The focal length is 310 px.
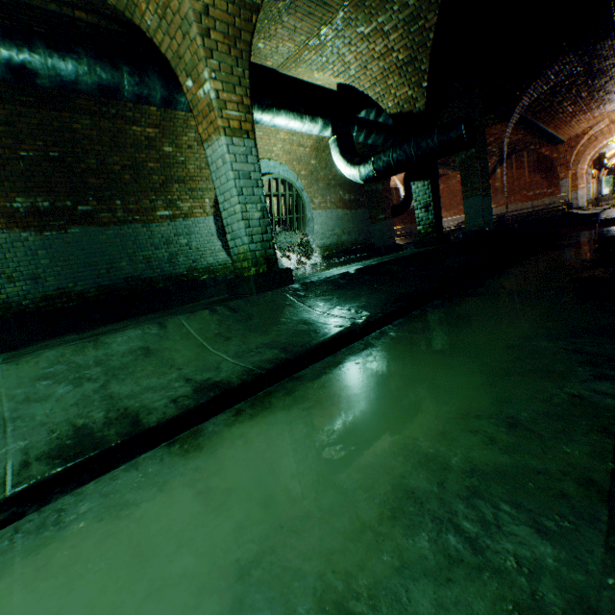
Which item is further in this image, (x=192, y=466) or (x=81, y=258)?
(x=81, y=258)

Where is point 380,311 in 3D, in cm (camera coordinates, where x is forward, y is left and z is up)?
(311, -73, -4)

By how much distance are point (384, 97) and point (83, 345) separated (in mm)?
7301

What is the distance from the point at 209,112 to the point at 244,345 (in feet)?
8.90

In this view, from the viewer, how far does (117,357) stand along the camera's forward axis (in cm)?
235

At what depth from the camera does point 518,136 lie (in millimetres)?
16266

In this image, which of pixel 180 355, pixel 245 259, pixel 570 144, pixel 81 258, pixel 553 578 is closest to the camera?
pixel 553 578

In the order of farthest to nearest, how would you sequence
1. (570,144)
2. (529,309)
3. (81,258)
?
(570,144), (81,258), (529,309)

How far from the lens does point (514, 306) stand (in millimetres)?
2875

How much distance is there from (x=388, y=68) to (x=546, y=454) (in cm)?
744

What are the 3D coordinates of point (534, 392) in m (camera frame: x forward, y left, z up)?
(1.44, -1.07, -0.40)

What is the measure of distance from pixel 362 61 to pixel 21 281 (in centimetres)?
806

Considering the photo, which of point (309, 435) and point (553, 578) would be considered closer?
point (553, 578)

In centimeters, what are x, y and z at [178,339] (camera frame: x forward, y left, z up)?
(265, 111, -28)

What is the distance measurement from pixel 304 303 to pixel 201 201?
6.30 meters

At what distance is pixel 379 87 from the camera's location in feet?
21.6

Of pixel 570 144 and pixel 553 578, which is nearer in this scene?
pixel 553 578

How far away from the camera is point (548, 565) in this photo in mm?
732

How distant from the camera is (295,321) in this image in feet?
10.2

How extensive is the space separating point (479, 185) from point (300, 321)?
1012cm

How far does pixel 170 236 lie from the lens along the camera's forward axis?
787cm

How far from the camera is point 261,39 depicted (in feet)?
18.8

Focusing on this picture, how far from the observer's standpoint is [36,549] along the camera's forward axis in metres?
1.08
